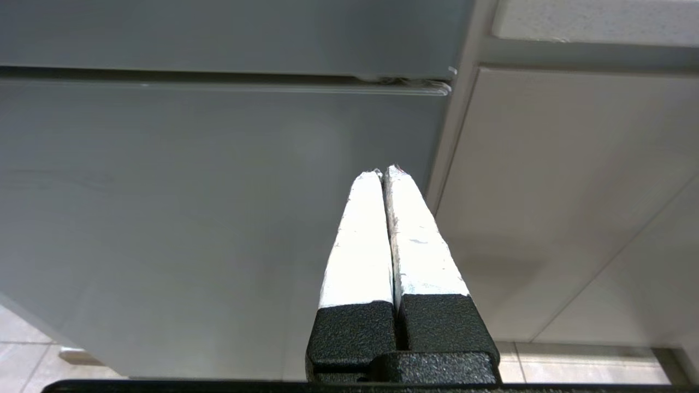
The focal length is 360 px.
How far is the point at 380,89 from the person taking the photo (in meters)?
0.28

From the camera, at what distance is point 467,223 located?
0.53 metres

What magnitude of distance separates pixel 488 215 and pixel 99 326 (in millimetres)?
694

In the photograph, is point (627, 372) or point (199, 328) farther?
point (627, 372)

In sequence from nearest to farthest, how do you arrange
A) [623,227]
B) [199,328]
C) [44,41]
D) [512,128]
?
[44,41] → [512,128] → [623,227] → [199,328]

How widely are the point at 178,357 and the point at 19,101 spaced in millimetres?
618

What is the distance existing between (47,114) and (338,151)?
250mm

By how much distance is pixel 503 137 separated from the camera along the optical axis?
0.42 metres

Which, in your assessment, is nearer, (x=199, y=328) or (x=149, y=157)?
(x=149, y=157)

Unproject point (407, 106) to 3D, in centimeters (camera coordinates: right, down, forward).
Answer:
(4.7, -7.9, 29.3)

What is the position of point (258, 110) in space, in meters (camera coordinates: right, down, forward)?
(-0.076, -0.076, 0.296)

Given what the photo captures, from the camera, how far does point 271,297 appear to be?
53.4 cm

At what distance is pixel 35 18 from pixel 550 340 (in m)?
1.04

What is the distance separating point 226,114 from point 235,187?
0.09 meters

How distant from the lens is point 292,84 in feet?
0.92

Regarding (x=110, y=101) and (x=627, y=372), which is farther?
(x=627, y=372)

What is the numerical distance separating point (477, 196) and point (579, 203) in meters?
0.15

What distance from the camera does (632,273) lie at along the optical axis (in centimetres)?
62.9

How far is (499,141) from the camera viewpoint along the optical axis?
42.2 cm

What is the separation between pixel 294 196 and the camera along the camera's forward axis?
37.1cm

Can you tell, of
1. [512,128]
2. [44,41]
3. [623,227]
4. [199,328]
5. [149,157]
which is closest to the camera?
[44,41]

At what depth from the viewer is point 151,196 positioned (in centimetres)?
37.3

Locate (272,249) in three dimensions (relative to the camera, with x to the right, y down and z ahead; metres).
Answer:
(-0.096, 0.058, 0.441)
